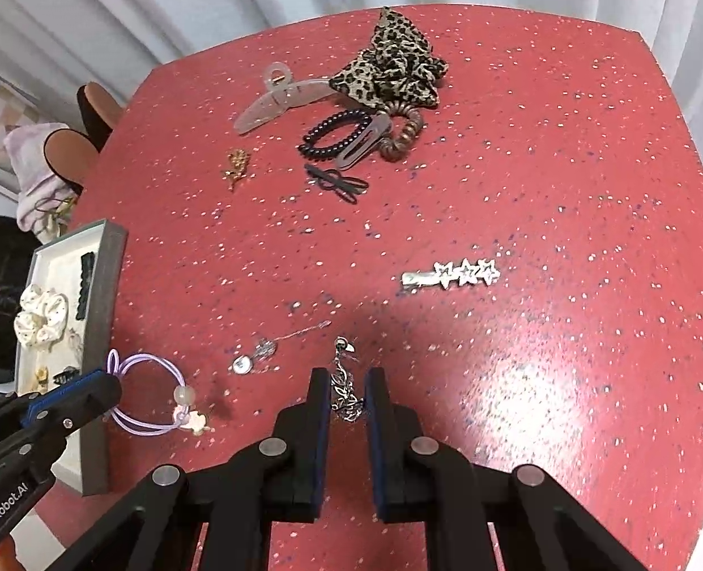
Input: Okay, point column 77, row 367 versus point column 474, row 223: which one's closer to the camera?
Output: point column 474, row 223
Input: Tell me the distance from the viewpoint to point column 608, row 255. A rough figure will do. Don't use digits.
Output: eight inches
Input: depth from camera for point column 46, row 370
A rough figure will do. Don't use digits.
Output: thirteen inches
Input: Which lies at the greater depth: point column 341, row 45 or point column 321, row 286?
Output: point column 341, row 45
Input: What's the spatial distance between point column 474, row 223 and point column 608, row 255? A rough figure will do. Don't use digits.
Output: four inches
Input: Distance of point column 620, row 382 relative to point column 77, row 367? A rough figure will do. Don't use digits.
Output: twenty inches
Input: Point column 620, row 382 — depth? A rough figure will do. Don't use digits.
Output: seven inches
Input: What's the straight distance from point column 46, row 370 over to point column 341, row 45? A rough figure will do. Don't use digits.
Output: twenty-one inches
